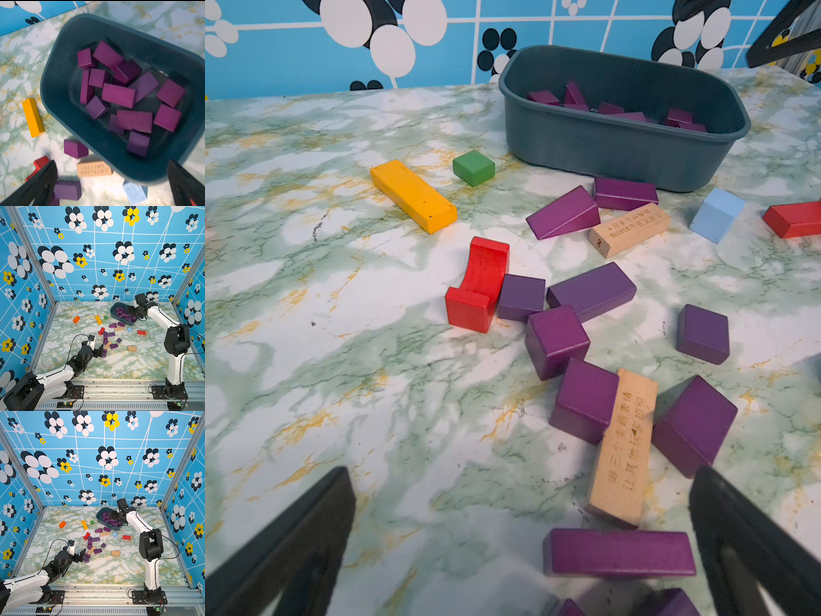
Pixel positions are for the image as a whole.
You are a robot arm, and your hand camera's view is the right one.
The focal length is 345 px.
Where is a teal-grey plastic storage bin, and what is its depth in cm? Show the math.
Position in the image: (607, 155)
Endpoints: (504, 98), (736, 139)
Span in the image = √((736 - 504)² + (139 - 98)²) = 236 px
Real span ≈ 21.0 cm
Depth = focal length × real span / span in the image = 345 × 21.0 / 236 = 30.7 cm
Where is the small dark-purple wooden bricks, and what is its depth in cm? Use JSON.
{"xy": [618, 552], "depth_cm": 14.5}
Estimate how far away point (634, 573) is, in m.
0.143
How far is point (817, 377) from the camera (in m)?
0.236
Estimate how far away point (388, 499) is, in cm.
17.3
